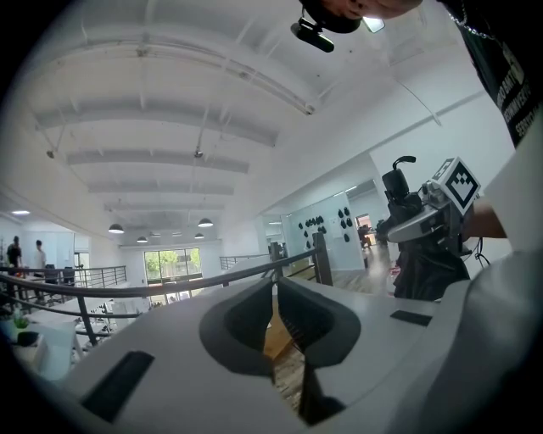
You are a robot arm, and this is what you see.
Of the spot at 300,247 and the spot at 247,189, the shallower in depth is the spot at 247,189.
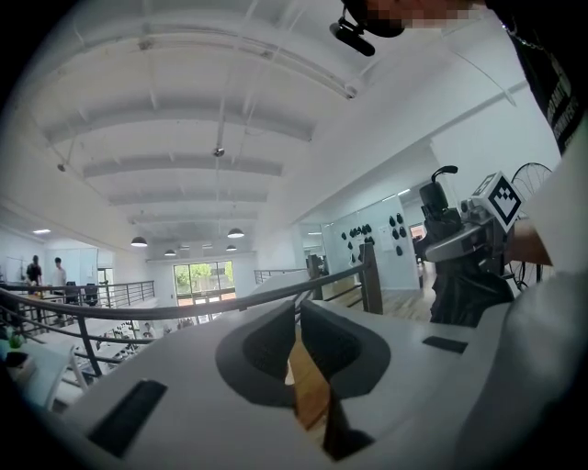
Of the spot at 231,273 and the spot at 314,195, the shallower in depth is the spot at 314,195.
